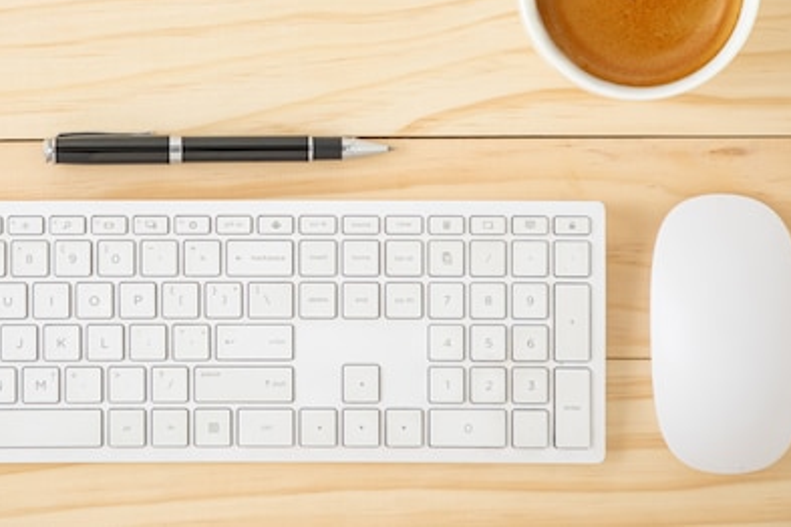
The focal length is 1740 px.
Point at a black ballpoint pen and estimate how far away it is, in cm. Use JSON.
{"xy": [200, 149], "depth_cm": 76.1}
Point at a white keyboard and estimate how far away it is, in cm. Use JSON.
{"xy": [129, 330], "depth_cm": 75.7}
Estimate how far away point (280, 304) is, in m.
0.755
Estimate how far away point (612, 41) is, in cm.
74.2
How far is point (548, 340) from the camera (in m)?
0.753
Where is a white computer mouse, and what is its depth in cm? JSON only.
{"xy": [727, 334], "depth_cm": 73.6}
